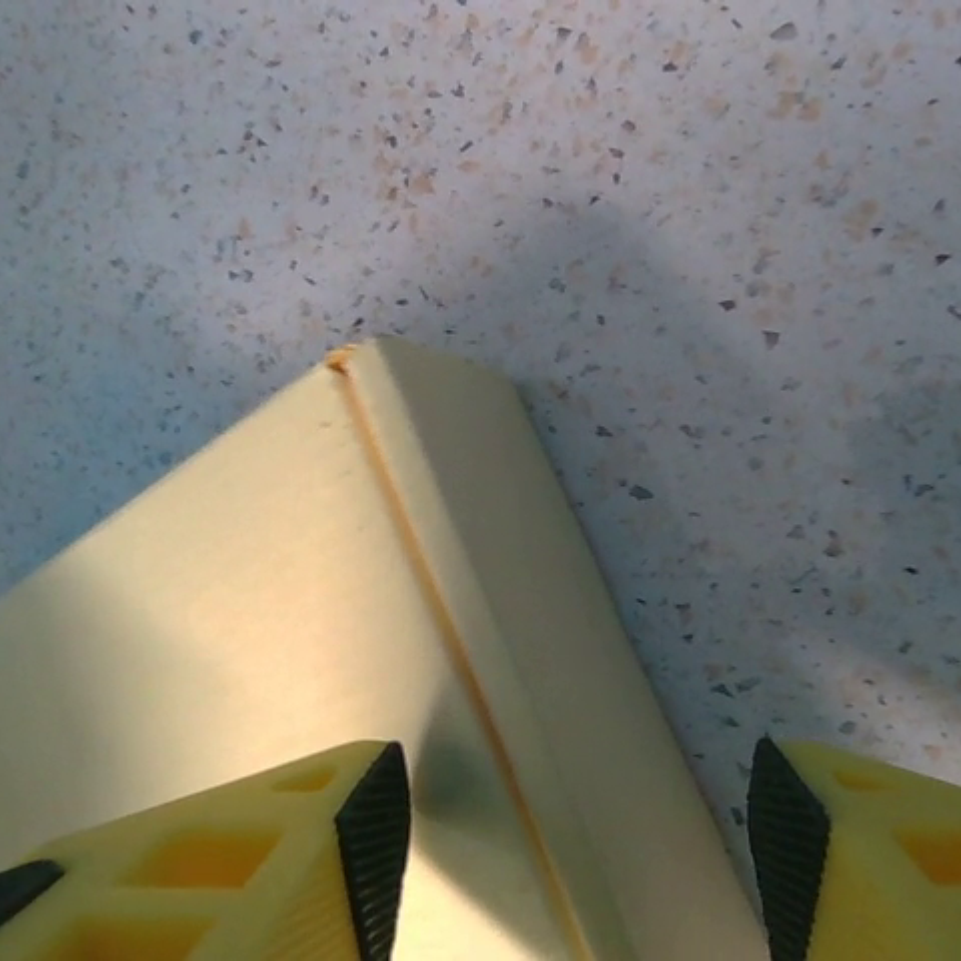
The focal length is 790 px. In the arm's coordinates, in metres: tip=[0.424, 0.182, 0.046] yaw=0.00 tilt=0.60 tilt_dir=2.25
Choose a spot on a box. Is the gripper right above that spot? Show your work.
Box: at (245, 601)
Where the gripper would land: (661, 705)
Gap right in the image ≈ -0.062 m
Gap up in the image ≈ 0.017 m
Image right, in the arm's axes = (cos(yaw), sin(yaw)) = (cos(0.00), sin(0.00)) = (1.000, 0.000)
Image up, in the arm's axes = (-sin(yaw), cos(yaw)) = (0.000, 1.000)
Move = gap right × image right + gap up × image up = -0.062 × (1.000, 0.000) + 0.017 × (0.000, 1.000) = (-0.062, 0.017) m
Target = tip + move = (0.424, 0.182) + (-0.062, 0.017) = (0.362, 0.199) m
Length of the move = √((-0.062)² + 0.017²) = 0.064 m
Lined up (within 0.02 m)? 0.064 ≥ 0.02, so no
